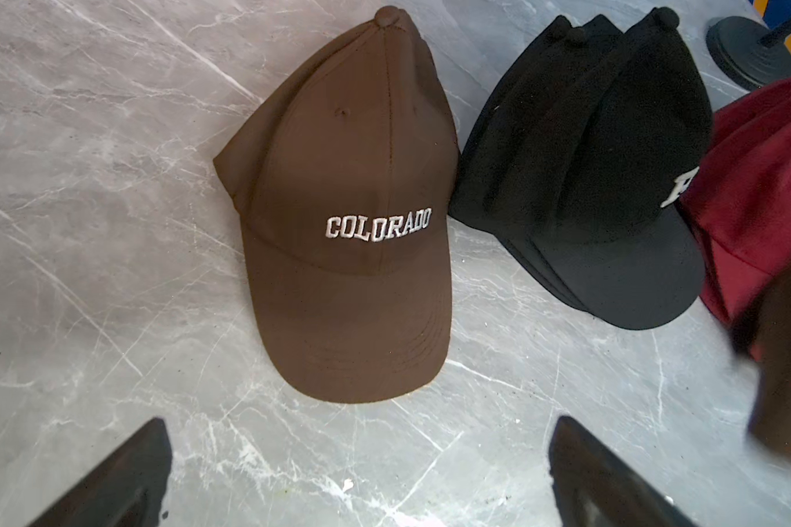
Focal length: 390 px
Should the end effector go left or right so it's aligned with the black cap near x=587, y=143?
right
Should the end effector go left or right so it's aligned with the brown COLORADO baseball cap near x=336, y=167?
left
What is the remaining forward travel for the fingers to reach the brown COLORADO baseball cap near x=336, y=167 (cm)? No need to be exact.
16 cm
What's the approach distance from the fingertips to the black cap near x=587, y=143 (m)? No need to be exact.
0.21 m
